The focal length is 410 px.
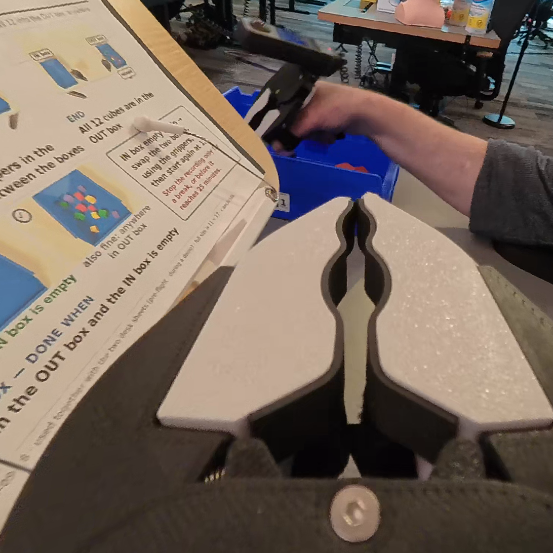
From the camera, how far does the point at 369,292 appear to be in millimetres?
105

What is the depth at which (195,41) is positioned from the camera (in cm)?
384.5

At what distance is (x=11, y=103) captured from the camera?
20.8 cm

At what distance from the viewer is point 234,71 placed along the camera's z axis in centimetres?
339.4

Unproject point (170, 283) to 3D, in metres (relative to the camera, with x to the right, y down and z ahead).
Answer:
(-0.051, 0.001, 0.224)

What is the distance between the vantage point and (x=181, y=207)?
9.86 inches

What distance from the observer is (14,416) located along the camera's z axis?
0.540 feet

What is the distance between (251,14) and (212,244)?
5.287 metres

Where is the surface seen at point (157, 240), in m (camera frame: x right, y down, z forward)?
(-0.060, -0.021, 0.231)

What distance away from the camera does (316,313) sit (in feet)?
0.273

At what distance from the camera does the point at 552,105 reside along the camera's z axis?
312.7 cm

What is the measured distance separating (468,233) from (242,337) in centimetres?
55.9

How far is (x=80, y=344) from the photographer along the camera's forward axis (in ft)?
0.612

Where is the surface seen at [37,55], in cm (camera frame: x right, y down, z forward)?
(-11.9, -11.5, 22.5)

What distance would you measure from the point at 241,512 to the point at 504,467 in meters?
0.036

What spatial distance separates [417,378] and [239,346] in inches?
1.28
